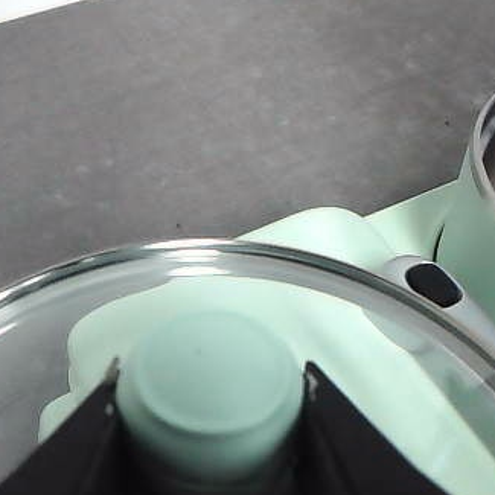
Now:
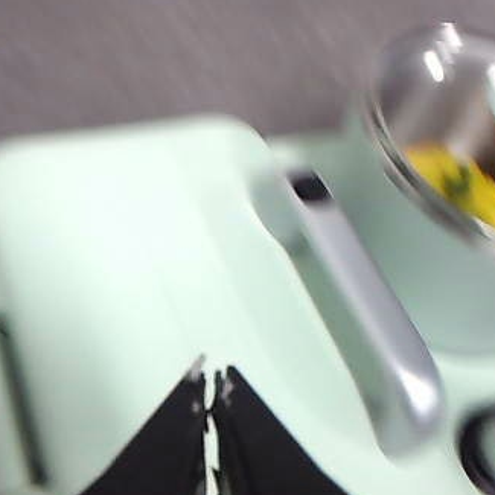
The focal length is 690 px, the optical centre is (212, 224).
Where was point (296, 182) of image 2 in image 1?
[414, 281]
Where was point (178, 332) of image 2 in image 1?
hidden
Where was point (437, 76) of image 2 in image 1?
out of view
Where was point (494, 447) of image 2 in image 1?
out of view
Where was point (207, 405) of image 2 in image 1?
on the gripper
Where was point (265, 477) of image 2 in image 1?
on the gripper
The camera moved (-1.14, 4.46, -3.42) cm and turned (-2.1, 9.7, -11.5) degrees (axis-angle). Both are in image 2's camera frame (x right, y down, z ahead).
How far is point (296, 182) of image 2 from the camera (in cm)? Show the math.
In image 1: (414, 281)
Lens distortion: small
With the camera's turn undone = (414, 281) rotated by (2.1, -9.7, 11.5) degrees = (280, 281)
Disparity in y = 281 - 182 = 99 px
Pixels from centre = 281 - 224 = 57 px
Depth = (focal length * move down - pixels from centre * move ahead) / disparity = (690 * 4.46 - 57 * (-3.42)) / 99 = (3077.4 - (-194.94)) / 99 = 3272.34 / 99 = 33.1 cm
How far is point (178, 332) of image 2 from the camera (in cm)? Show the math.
In image 1: hidden, so can't triangulate
Depth ≈ 30.6 cm
